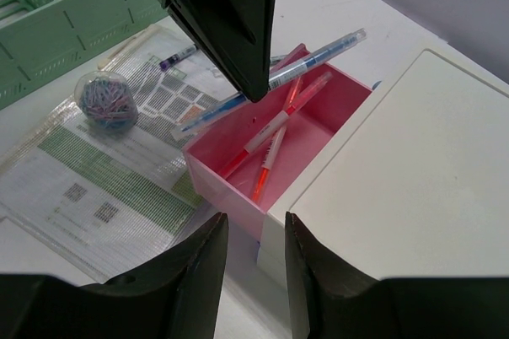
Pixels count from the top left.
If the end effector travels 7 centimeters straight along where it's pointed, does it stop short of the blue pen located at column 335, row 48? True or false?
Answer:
true
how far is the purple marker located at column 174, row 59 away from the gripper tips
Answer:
38.8 centimeters
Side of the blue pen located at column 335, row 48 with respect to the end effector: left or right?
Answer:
right
